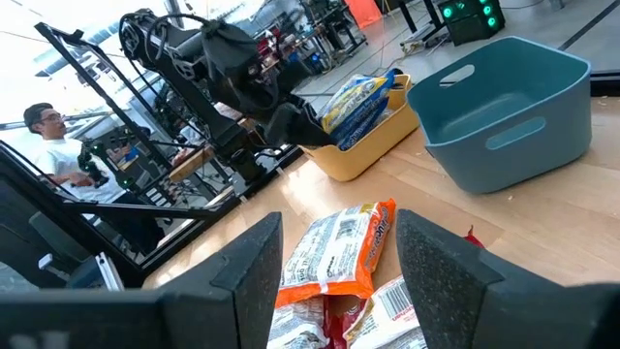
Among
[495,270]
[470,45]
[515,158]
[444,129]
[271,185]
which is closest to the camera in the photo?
[495,270]

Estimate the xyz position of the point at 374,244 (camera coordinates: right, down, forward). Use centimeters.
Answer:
(6.6, 7.2, 31.9)

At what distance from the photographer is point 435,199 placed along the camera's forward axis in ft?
1.18

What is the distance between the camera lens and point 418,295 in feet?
0.28

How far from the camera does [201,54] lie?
46.3cm

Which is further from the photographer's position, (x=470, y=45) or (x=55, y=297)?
(x=470, y=45)

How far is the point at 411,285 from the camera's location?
0.298ft

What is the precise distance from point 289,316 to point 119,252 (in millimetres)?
587

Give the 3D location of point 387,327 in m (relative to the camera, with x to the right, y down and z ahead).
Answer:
(0.056, 0.110, 0.223)

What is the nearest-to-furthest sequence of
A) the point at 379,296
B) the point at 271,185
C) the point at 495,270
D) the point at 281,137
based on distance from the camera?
the point at 495,270, the point at 379,296, the point at 281,137, the point at 271,185

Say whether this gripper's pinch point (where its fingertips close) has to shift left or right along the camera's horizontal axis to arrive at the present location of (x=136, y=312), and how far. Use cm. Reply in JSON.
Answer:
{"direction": "left", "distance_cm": 3.1}

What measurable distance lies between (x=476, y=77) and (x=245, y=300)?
46.5 cm

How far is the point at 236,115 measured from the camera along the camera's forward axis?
0.71 metres

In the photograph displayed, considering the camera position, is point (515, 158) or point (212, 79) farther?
point (212, 79)

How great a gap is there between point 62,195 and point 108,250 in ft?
0.49

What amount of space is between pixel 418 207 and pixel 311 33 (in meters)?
4.74

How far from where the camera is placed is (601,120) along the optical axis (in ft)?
1.01

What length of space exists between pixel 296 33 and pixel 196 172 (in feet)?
10.39

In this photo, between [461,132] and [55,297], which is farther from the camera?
[461,132]

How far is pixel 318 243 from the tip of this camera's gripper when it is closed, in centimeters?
23.7

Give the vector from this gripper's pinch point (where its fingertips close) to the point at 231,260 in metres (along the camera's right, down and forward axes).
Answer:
(-0.029, 0.002, -0.037)

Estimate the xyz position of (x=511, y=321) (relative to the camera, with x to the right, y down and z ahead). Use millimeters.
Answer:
(32, 23, 49)

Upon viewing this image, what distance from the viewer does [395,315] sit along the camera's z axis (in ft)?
0.74

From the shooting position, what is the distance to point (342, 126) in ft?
1.62

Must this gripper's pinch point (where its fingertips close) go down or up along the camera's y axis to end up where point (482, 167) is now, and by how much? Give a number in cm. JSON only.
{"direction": "up", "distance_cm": 2.4}

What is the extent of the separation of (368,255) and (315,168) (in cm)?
36.3

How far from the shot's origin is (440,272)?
72mm
